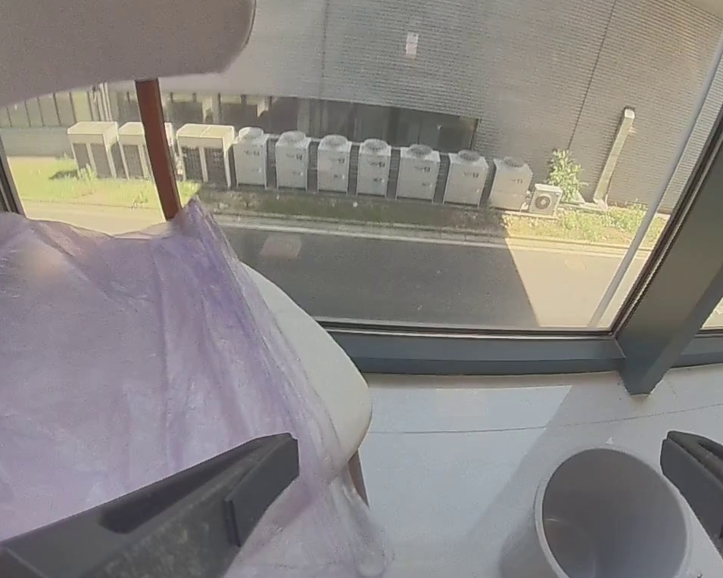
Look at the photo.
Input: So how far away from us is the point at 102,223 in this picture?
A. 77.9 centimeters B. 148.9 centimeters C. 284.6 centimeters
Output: A
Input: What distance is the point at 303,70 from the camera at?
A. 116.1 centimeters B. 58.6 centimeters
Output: B
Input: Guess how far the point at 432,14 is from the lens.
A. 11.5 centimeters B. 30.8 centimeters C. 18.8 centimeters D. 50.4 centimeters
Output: D
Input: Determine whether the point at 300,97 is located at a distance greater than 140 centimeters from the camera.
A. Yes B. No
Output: B
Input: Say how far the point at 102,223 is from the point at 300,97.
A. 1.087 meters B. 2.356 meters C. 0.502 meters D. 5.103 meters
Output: C
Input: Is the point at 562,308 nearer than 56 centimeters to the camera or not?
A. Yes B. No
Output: B
